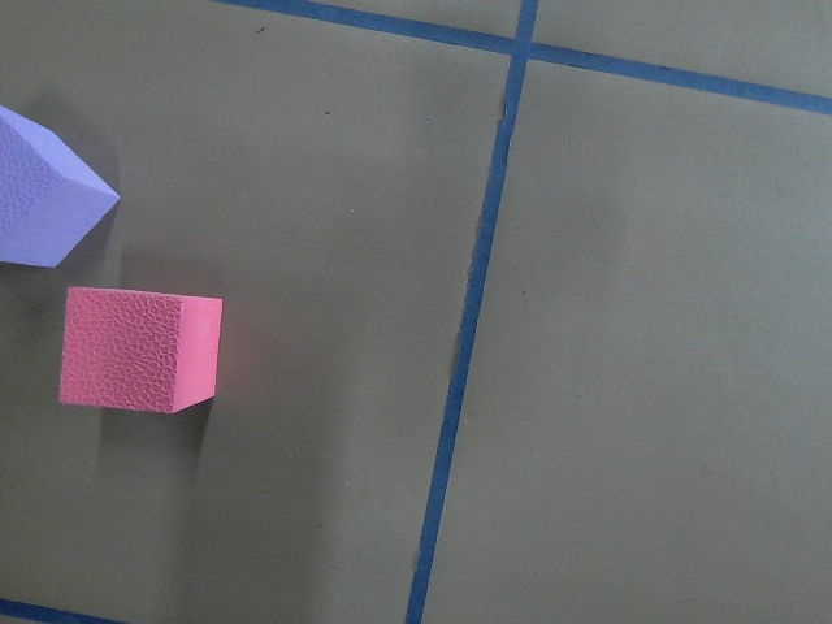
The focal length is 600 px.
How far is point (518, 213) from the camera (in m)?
0.369
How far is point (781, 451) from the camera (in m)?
0.371
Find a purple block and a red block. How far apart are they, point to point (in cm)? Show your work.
Purple block: pixel (39, 203), depth ~ 31.2 cm
Red block: pixel (139, 349), depth ~ 31.0 cm
Difference in the image plane ~ 9.3 cm
Depth difference = 31.2 - 31.0 = 0.2 cm
Distance = sqrt(difference in the image plane**2 + depth difference**2) = sqrt(9.3**2 + 0.2**2) = 9.3 cm
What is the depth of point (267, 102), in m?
0.368
